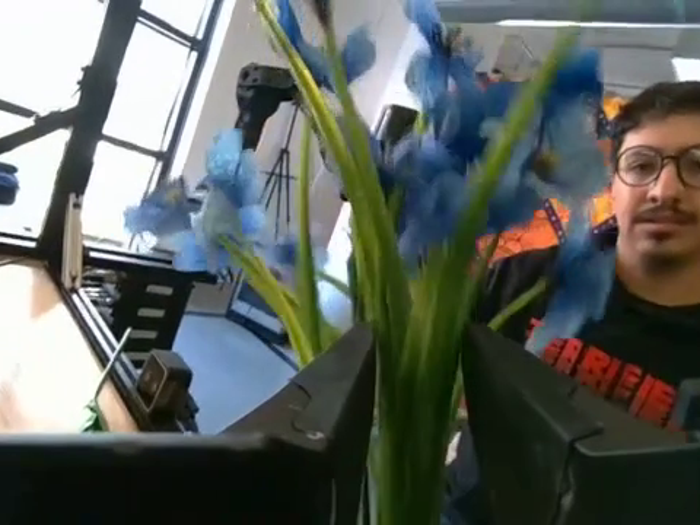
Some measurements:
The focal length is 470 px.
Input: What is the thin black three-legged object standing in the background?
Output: A tripod
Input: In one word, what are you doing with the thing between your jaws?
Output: Holding
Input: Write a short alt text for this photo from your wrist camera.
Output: A gripper holds a bunch of blue flowers by their green stems while a man in glasses sits nearby.
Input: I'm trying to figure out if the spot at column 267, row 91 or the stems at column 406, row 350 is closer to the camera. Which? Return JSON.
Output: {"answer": "stems at column 406, row 350"}
